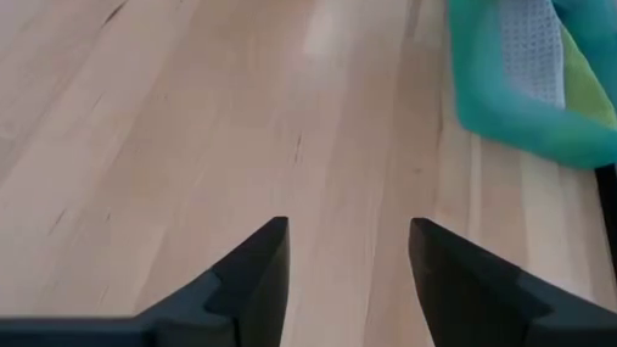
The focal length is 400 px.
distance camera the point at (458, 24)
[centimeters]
42 cm.
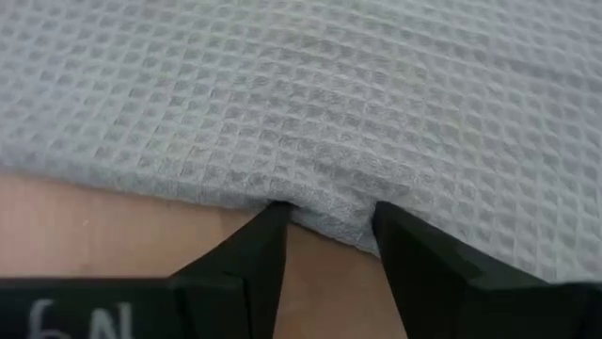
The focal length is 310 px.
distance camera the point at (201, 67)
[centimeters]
12 cm.
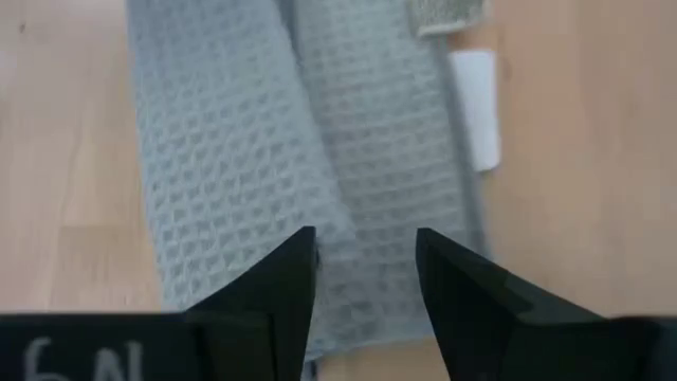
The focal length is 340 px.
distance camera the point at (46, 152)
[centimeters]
18 cm.
